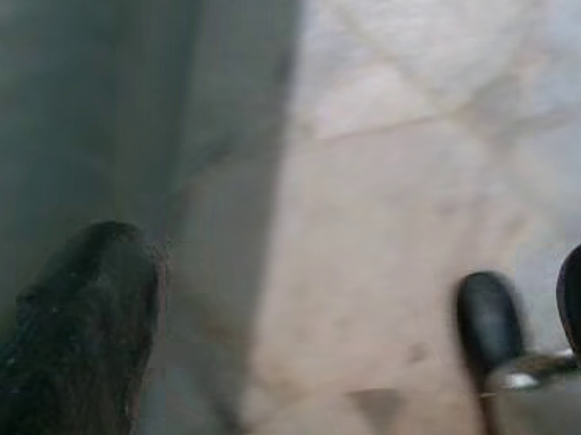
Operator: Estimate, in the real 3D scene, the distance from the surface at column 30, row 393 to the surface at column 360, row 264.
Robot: The distance is about 0.624 m.
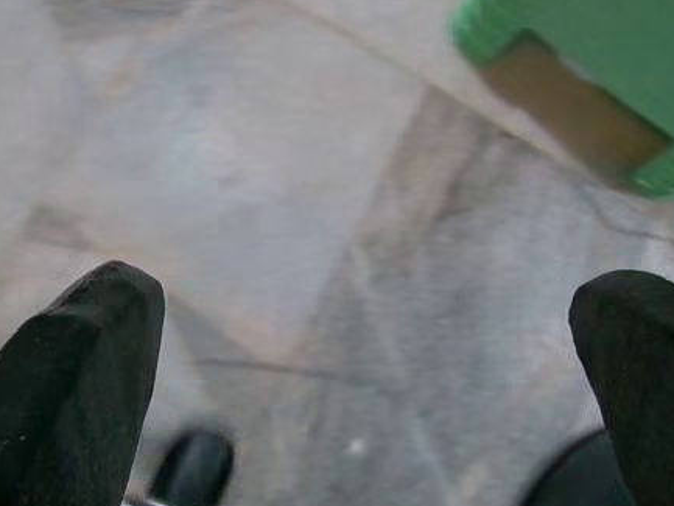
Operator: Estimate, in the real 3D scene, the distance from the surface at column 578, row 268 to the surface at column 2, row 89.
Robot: The distance is about 0.675 m.
